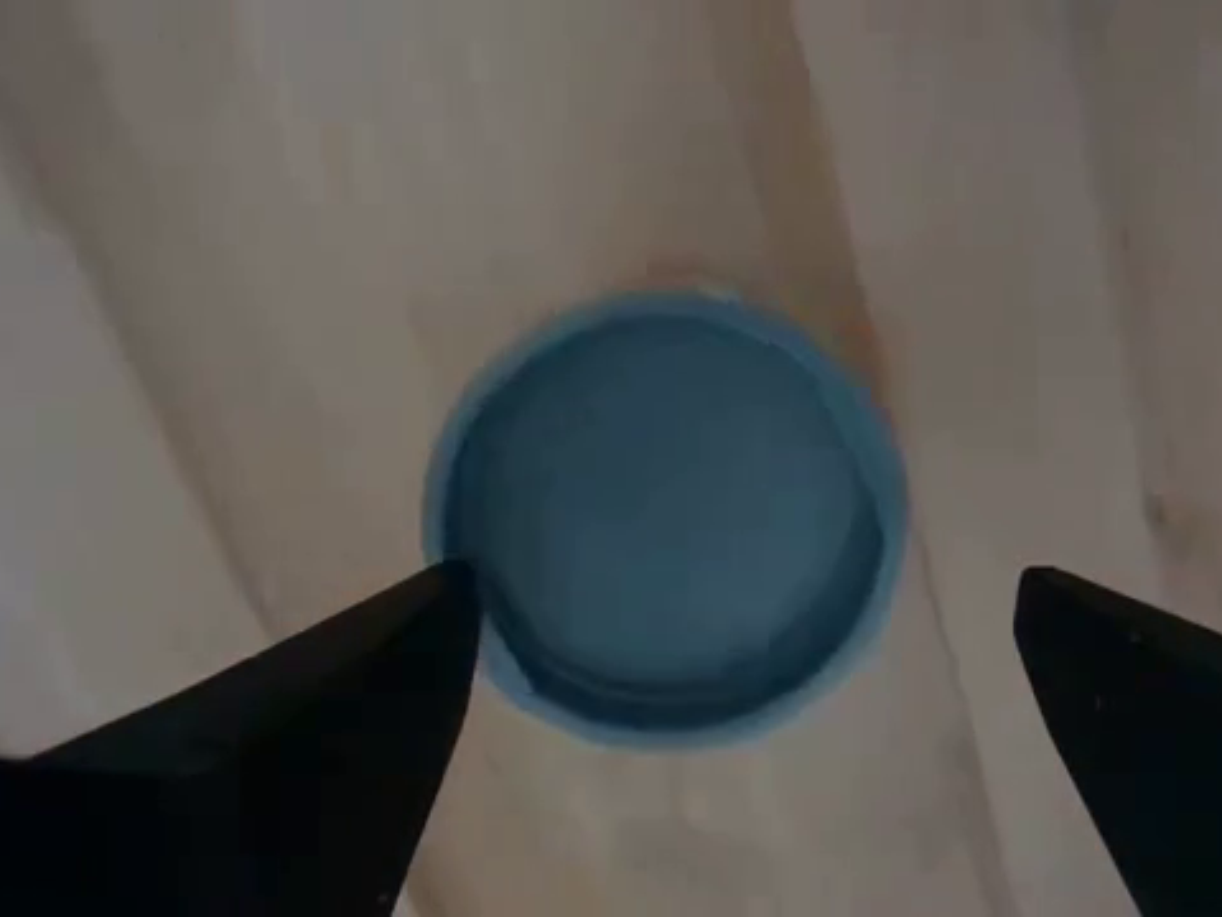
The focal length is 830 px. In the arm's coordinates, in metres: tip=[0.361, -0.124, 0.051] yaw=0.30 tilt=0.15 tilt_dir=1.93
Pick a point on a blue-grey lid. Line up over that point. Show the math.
Blue-grey lid: pixel (645, 589)
Spot straight below the gripper: (746, 497)
Gap right in the image ≈ -0.020 m
Gap up in the image ≈ -0.013 m
Image right, in the arm's axes = (cos(yaw), sin(yaw)) = (cos(0.30), sin(0.30)) = (0.955, 0.296)
Image up, in the arm's axes = (-sin(yaw), cos(yaw)) = (-0.296, 0.955)
Move = gap right · image right + gap up · image up = -0.020 · (0.955, 0.296) + (-0.013) · (-0.296, 0.955) = (-0.015, -0.018) m
Target = tip + move = (0.361, -0.124) + (-0.015, -0.018) = (0.346, -0.142) m
Distance to move = √((-0.015)² + (-0.018)²) = 0.023 m
Lined up before the move (within 0.02 m)? 0.023 ≥ 0.02, so no
